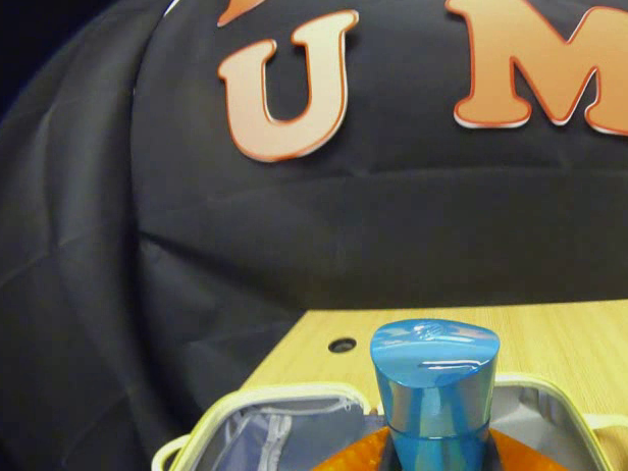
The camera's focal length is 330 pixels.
[request] Estimate the distance that separates the open suitcase located at (270,447) and the spot at pixel (453,111). Measure in m.
[reply] Approx. 0.589 meters.
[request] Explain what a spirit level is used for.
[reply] A spirit level is used to check whether a surface is perfectly horizontal or vertical.
[request] What's the range from the camera to the open suitcase located at (270,447) (m)?
[reply] Approx. 0.310 meters.
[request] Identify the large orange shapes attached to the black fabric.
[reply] They are letters, including a U and an M.
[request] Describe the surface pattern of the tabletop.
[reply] The tabletop has a light wood-grain pattern.
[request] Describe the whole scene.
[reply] A shiny blue object is held in front of the camera between orange gripper fingers, above an open case with a grey lining and pale yellow edges. Behind it is a light wooden table with a dark round hole in it. Black fabric with large orange letters hangs in the background.
[request] I want to know how far the spot at pixel (208,421) is from the camera. Measure in m.
[reply] Approx. 0.333 meters.
[request] depth check: the spot at pixel (563,328) vs the point located at (435,406), which is farther
[reply] The spot at pixel (563,328).
